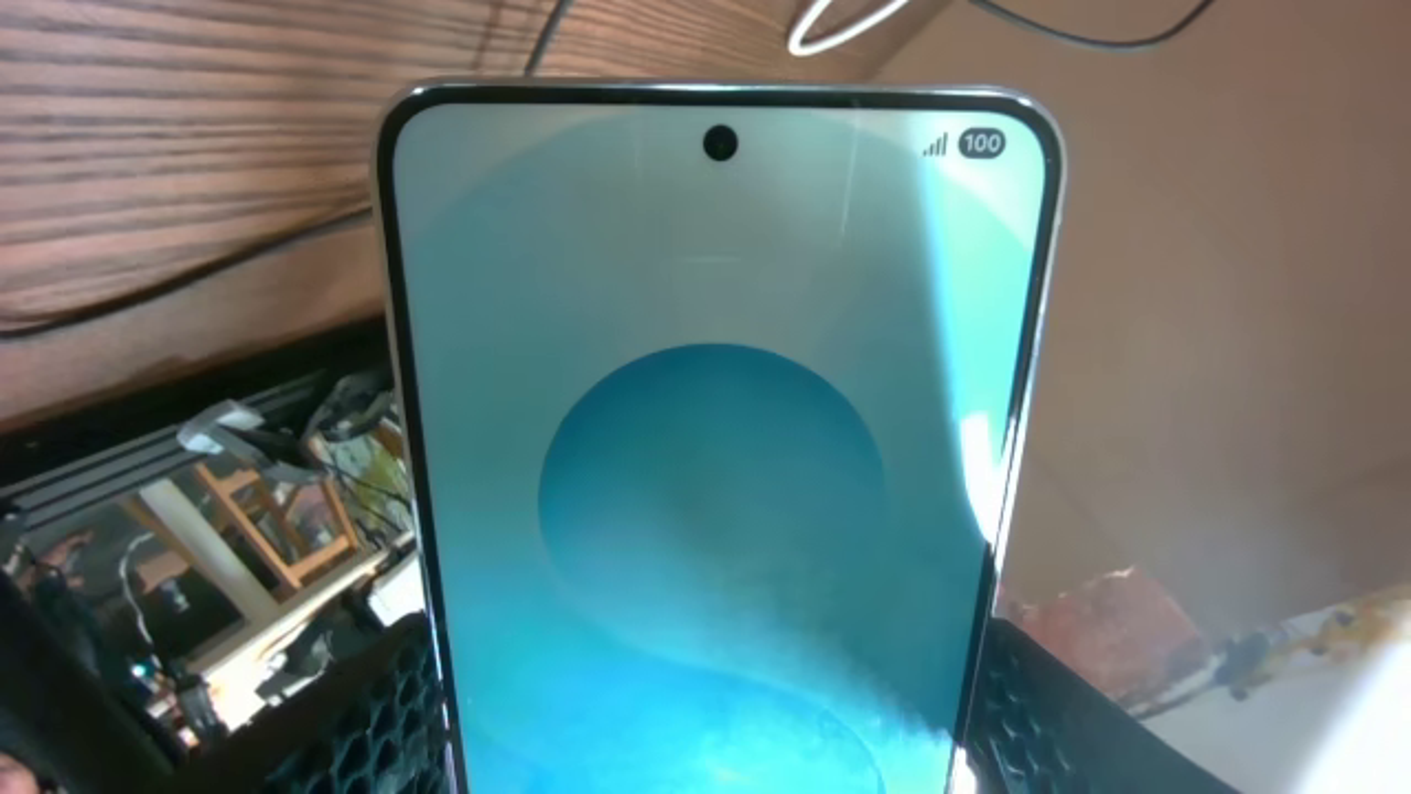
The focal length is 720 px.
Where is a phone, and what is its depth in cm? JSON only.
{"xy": [717, 272], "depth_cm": 7.4}
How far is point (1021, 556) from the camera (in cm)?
93.9
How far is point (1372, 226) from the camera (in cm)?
65.8
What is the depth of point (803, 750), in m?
0.092
